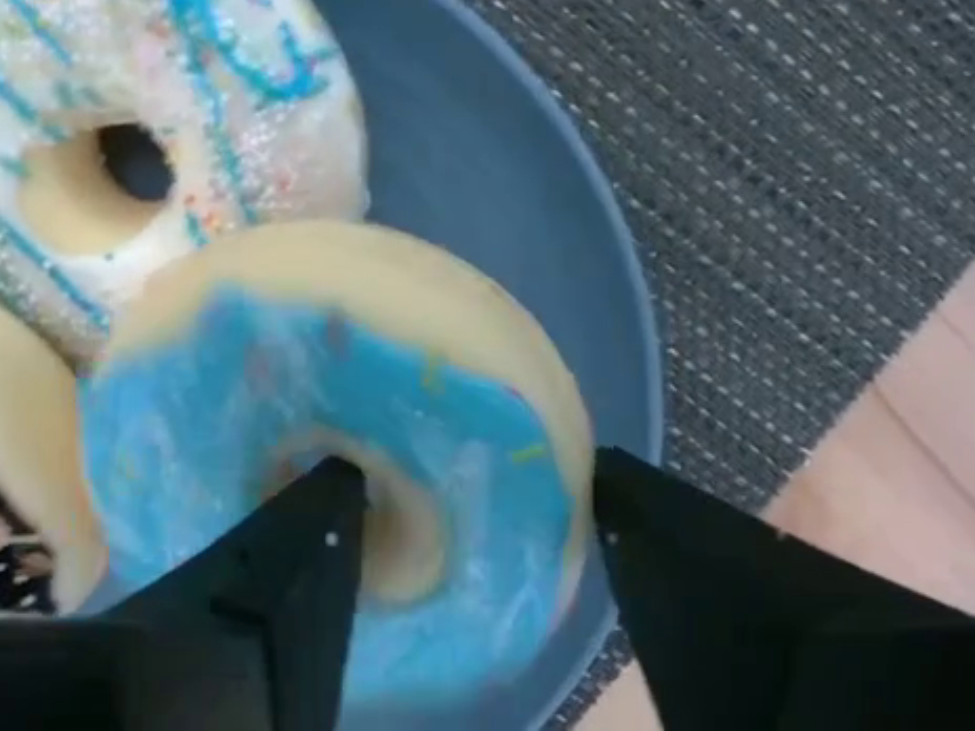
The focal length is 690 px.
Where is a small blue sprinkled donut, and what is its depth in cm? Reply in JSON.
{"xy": [312, 343], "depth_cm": 9.1}
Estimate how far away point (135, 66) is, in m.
0.103
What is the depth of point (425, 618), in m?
0.101
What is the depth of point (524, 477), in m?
0.093
